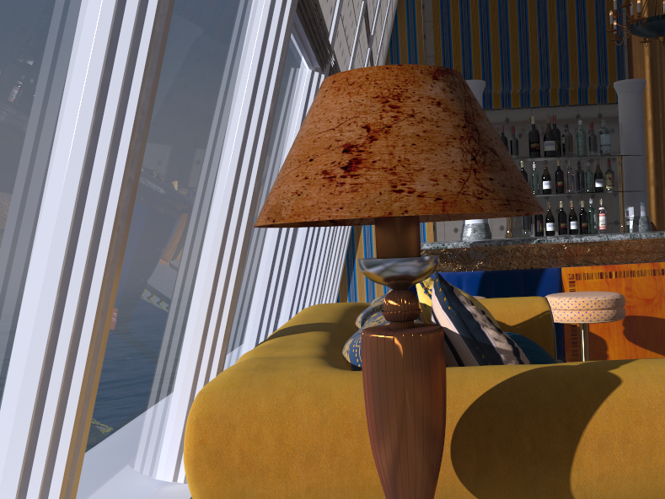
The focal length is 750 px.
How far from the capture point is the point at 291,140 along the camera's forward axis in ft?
17.4

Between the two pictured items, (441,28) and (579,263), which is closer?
(579,263)

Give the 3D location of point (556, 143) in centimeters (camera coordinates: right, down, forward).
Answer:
(159, -75, 522)

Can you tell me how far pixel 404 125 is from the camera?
3.28ft

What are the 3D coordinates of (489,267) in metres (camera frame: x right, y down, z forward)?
(0.86, 0.10, 4.03)

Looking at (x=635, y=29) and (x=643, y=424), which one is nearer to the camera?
(x=643, y=424)

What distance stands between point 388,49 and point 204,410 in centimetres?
987

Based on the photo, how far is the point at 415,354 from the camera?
1.10 m

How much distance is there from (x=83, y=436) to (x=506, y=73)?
960 centimetres

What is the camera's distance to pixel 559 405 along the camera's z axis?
1285 mm

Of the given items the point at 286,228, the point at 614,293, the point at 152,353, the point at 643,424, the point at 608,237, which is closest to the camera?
the point at 643,424

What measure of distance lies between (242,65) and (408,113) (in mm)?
1750

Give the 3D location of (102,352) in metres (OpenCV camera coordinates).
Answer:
(-0.54, 0.24, 1.78)

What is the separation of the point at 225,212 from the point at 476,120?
2253mm

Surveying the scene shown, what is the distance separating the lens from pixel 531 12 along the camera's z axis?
10357 mm

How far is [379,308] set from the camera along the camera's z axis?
7.27ft

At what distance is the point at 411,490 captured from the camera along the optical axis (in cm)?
112

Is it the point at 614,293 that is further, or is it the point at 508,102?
the point at 508,102

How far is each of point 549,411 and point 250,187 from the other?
7.03 ft

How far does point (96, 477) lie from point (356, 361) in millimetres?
1137

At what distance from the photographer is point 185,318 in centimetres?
2029

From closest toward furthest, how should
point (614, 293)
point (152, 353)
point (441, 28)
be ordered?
point (614, 293) < point (441, 28) < point (152, 353)

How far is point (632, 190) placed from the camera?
17.8 feet
